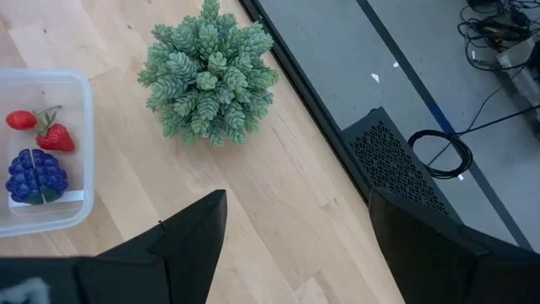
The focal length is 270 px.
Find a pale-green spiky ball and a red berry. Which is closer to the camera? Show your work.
Pale-green spiky ball: at (208, 78), depth: about 25.2 cm
Red berry: at (56, 140), depth: about 31.0 cm
Depths: 25.2 < 31.0
Answer: pale-green spiky ball
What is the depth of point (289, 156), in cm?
39.7
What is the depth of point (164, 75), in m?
0.263
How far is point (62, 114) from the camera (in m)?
0.339
